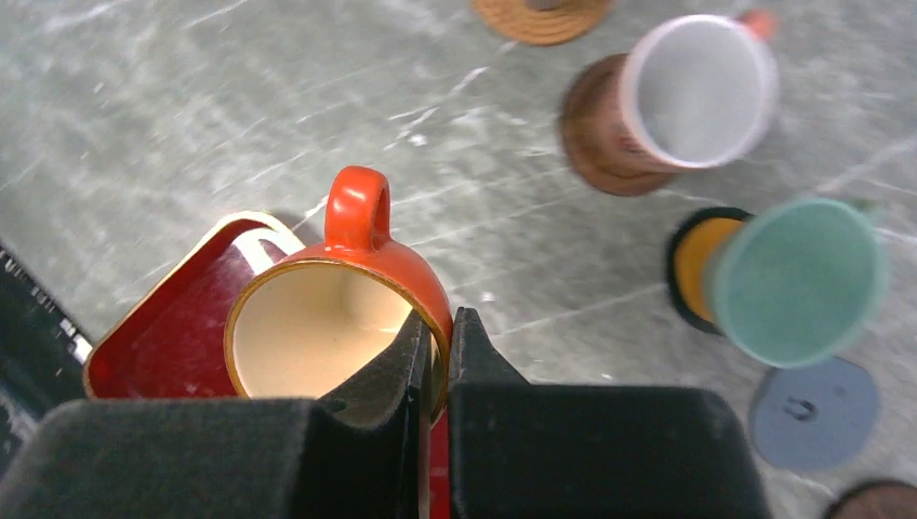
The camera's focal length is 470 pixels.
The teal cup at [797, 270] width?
9.8 cm
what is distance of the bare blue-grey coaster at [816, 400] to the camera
32.0 cm
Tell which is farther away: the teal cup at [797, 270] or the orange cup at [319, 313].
the teal cup
